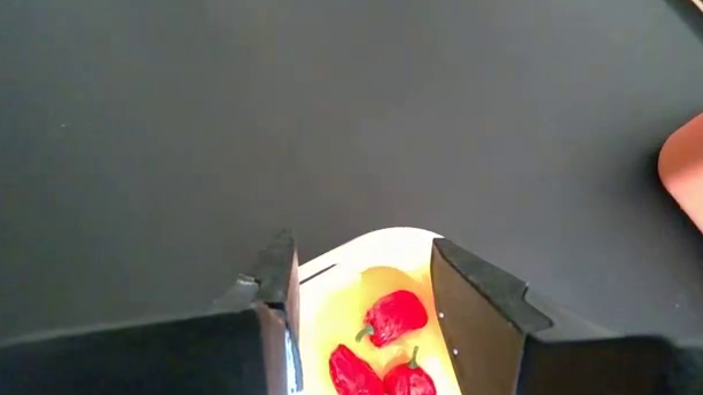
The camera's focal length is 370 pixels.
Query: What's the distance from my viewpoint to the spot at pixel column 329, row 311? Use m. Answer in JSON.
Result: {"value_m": 0.211}
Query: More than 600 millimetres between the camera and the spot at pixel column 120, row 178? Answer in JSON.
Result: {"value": false}
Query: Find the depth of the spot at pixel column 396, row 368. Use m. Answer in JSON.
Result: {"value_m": 0.209}
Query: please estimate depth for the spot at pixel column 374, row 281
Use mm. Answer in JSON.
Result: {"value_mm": 212}
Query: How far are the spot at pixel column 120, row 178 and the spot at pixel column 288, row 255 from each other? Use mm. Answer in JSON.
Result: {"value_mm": 227}
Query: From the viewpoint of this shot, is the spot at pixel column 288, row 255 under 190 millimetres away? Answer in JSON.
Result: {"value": true}
